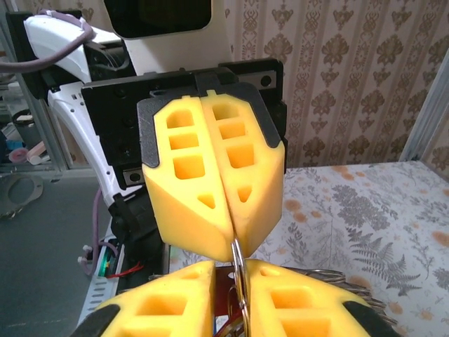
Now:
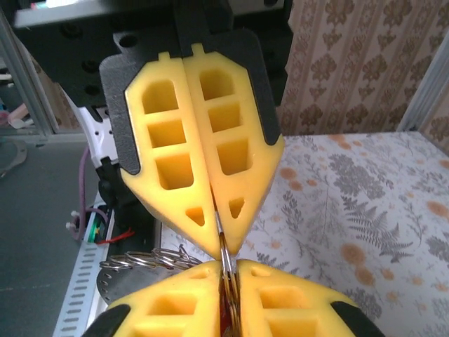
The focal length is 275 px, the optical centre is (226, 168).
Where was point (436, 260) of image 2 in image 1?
[445, 293]
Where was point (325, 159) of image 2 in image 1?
[328, 190]
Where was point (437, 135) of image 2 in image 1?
[439, 164]
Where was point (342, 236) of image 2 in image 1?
[347, 268]
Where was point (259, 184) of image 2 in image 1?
moved
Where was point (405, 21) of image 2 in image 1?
[398, 59]
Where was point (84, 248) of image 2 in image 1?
[94, 283]
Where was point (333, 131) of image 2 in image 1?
[336, 162]
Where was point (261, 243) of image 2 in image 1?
hidden
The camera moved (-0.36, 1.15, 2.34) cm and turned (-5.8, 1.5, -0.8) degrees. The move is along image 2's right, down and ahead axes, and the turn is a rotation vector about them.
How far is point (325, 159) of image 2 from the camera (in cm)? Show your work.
Same point in image 1: (328, 190)
Lens distortion: small
Corrected for the turn = (328, 190) rotated by (5.8, -1.5, 0.8) degrees = (319, 163)
Parallax in x = 319 − 325 = -6 px, too small to triangulate
Depth by eye ≈ 66.0 cm
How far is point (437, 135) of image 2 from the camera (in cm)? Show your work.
Same point in image 1: (439, 164)
Lens distortion: small
Corrected for the turn = (439, 164) rotated by (5.8, -1.5, 0.8) degrees = (429, 139)
Parallax in x = 429 − 437 = -8 px, too small to triangulate
Depth by eye ≈ 76.5 cm
